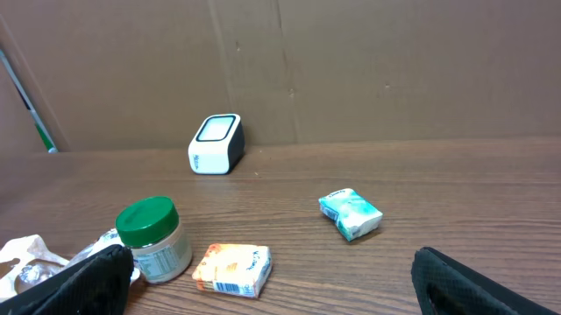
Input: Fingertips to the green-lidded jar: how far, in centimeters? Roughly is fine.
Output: 25
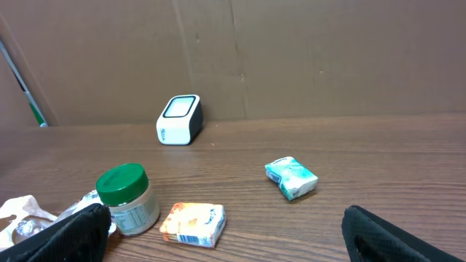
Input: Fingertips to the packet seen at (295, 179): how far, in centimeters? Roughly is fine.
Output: 27
